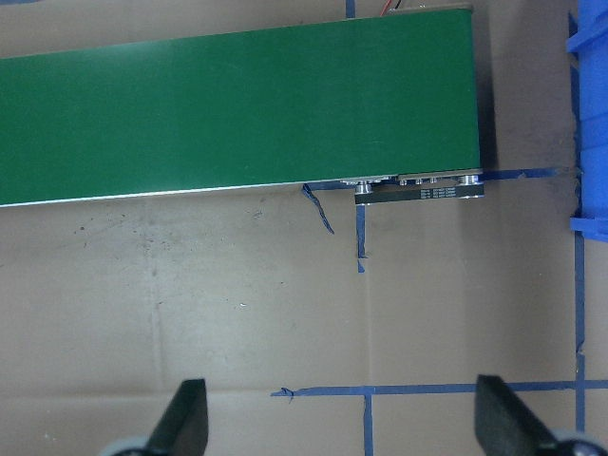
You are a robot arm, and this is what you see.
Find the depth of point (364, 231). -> 19.8 in
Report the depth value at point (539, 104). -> 18.8 in
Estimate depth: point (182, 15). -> 19.7 in
